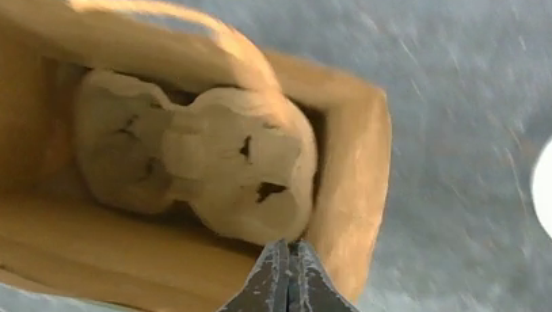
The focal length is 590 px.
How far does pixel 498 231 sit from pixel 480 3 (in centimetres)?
19.3

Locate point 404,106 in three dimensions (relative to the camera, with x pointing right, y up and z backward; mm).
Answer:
(111, 42, -503)

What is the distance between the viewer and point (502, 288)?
0.455 meters

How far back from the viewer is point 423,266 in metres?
0.475

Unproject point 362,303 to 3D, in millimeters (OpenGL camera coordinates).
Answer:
(73, -124, -484)

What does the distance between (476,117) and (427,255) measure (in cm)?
12.2

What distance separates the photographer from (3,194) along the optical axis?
12.67 inches

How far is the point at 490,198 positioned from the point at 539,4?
167mm

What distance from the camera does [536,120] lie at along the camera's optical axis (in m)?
0.469

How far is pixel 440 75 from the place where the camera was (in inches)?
19.63

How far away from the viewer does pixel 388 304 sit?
478 millimetres

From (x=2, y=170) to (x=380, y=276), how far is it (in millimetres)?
302

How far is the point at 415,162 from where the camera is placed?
0.492 m

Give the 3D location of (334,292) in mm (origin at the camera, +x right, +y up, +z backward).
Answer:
(11, -25, -105)

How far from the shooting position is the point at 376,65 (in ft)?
1.695

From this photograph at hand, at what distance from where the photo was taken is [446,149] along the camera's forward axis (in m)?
0.486

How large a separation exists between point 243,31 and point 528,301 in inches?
13.55
